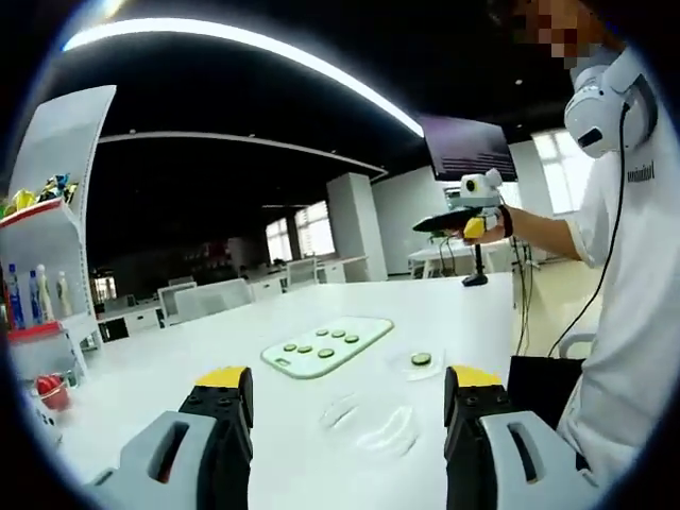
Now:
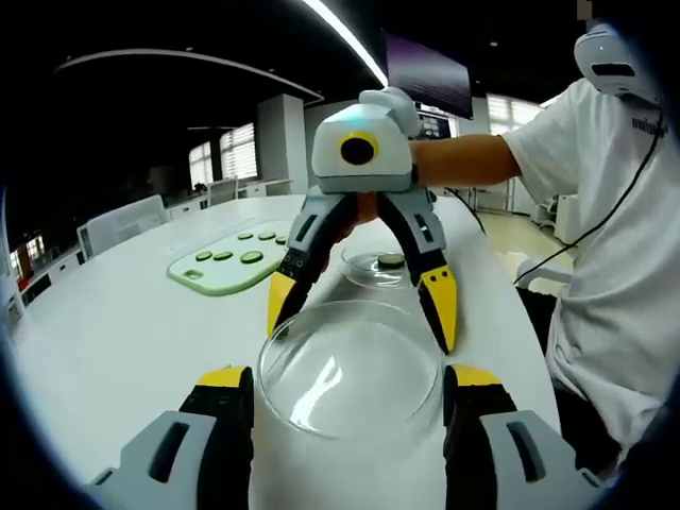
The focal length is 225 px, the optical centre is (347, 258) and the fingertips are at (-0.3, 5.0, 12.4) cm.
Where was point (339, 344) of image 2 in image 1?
[370, 418]
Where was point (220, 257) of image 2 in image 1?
[302, 350]
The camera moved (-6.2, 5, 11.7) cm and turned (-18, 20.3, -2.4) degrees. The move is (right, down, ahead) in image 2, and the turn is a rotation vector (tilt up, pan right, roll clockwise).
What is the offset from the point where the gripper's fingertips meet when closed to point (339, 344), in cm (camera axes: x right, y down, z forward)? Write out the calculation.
Same point in image 1: (370, 418)
Lens distortion: too large to triangulate
Depth ≈ 14.6 cm
Right of the camera ≈ -0.5 cm
Down from the camera ≈ 5.9 cm
From the fingertips = (right, down, depth) − fingertips = (-0.5, 5.9, 14.6) − (-0.3, 5.0, 12.4) = (-0.2, 0.9, 2.2) cm
If I closed now, would that point be between the fingertips? no
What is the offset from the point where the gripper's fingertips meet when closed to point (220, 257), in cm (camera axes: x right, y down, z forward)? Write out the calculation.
Same point in image 1: (302, 350)
Lens distortion: too large to triangulate
Depth ≈ 28.9 cm
Right of the camera ≈ -18.3 cm
Down from the camera ≈ -0.2 cm
From the fingertips = (right, down, depth) − fingertips = (-18.3, -0.2, 28.9) − (-0.3, 5.0, 12.4) = (-18.0, -5.2, 16.5) cm
If I closed now, would that point be between the fingertips? no
